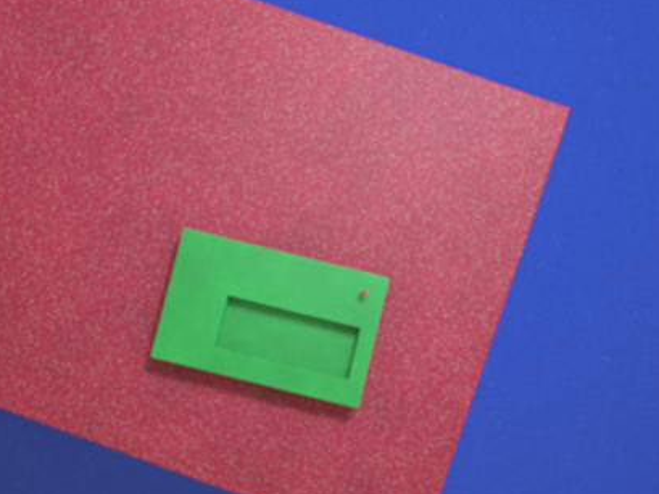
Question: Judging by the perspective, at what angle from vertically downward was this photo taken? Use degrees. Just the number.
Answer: 9

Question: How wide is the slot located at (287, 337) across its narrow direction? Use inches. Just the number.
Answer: 2

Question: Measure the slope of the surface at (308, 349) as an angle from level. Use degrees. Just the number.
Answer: 0

